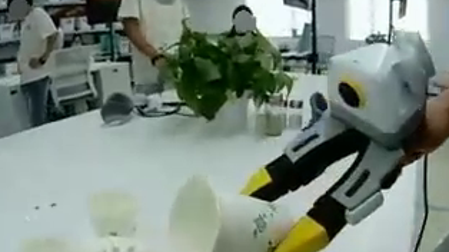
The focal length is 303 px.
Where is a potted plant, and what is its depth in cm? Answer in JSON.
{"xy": [221, 72], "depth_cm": 82.4}
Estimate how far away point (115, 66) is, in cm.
324.6
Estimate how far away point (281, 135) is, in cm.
90.1
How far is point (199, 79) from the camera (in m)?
0.822
